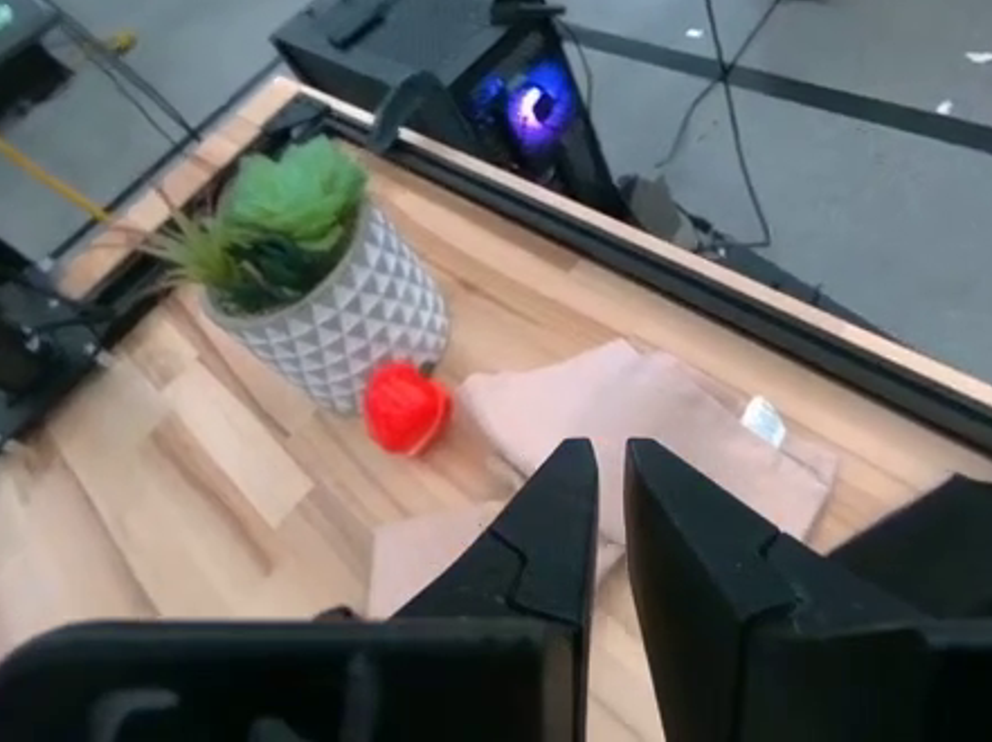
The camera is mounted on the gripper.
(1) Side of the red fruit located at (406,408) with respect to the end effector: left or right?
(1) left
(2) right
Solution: (1)
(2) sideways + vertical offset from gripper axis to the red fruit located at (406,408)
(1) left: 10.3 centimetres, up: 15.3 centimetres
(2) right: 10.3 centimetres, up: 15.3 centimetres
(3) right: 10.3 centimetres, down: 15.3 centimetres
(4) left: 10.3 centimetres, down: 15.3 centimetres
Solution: (4)
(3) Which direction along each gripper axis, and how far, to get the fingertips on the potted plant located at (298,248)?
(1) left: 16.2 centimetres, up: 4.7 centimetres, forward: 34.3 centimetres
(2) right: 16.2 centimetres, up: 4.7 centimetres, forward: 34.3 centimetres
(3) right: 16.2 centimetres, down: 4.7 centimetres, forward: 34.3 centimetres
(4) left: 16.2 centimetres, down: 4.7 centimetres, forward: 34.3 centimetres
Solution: (4)
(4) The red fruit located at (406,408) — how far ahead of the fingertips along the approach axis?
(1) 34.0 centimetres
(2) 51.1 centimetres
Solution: (1)
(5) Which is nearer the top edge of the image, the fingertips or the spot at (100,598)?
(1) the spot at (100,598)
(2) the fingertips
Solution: (2)
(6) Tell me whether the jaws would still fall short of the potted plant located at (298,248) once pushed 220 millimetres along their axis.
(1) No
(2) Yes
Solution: (2)
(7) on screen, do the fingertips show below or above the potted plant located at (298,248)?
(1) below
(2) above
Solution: (1)
